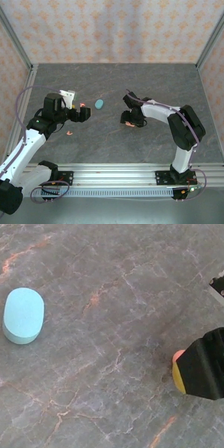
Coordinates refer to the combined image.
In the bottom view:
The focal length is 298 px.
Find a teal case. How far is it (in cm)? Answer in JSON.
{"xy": [22, 315], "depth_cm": 30.3}
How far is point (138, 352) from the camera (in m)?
0.358
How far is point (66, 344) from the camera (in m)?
0.332
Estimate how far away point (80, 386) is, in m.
0.315
